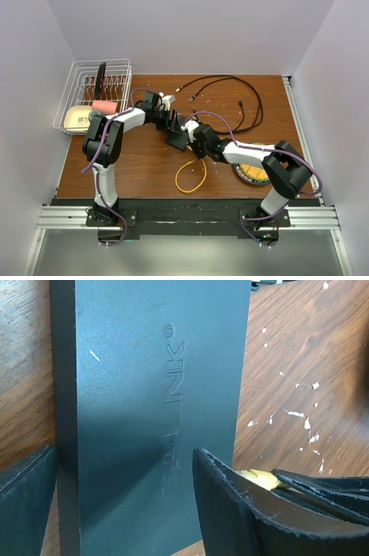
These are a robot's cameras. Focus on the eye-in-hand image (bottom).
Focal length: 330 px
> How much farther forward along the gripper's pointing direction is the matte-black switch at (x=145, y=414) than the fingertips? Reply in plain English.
The matte-black switch at (x=145, y=414) lies ahead of the gripper tips, along the gripper axis, by 1.0 cm.
